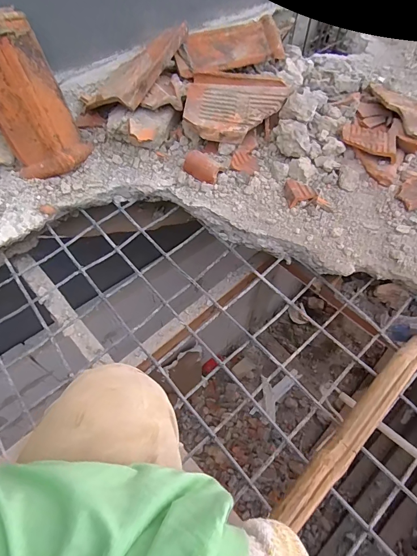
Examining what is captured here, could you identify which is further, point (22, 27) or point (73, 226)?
point (73, 226)

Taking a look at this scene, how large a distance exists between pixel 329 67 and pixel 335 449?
3.563ft

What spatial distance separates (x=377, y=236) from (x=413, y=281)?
0.401 ft

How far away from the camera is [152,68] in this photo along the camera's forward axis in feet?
2.84

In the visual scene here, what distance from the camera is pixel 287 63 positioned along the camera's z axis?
0.99 meters

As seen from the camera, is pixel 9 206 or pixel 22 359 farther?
pixel 9 206

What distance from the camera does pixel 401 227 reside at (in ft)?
2.52

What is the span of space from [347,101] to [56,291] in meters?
0.95

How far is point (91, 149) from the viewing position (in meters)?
0.92

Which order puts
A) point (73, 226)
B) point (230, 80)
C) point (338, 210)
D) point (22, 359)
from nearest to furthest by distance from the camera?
point (22, 359), point (338, 210), point (230, 80), point (73, 226)

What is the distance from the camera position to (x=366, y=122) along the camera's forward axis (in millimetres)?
934

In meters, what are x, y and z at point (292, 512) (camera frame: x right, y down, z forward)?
(0.116, 0.323, 0.481)

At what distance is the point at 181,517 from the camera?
21.4cm

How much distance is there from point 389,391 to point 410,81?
984mm

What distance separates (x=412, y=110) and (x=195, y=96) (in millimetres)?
545

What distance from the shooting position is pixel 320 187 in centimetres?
83.9

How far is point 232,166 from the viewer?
0.86 m

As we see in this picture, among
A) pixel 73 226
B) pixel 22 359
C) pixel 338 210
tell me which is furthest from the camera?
pixel 73 226

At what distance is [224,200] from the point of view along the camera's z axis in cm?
83.4

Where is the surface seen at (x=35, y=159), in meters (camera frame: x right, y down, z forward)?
(-0.416, -0.285, 0.841)

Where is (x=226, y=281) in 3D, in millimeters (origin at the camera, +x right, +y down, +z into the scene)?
(51, 10, 973)

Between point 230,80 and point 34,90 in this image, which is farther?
point 230,80

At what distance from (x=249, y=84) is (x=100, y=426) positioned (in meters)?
0.87
